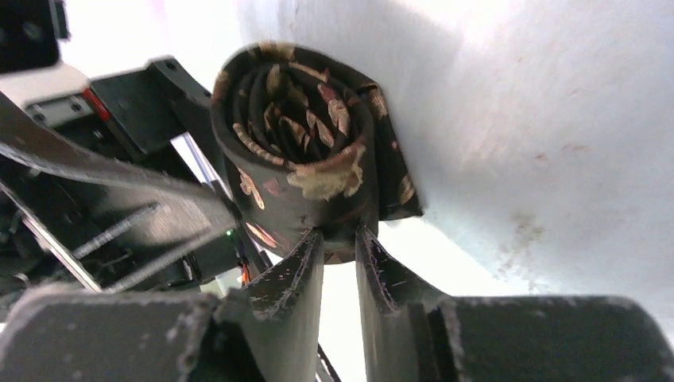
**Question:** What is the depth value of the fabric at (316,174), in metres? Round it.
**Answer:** roughly 0.13 metres

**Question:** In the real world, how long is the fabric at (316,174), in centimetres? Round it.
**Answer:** roughly 11 centimetres

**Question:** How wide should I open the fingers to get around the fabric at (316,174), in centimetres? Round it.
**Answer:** roughly 7 centimetres

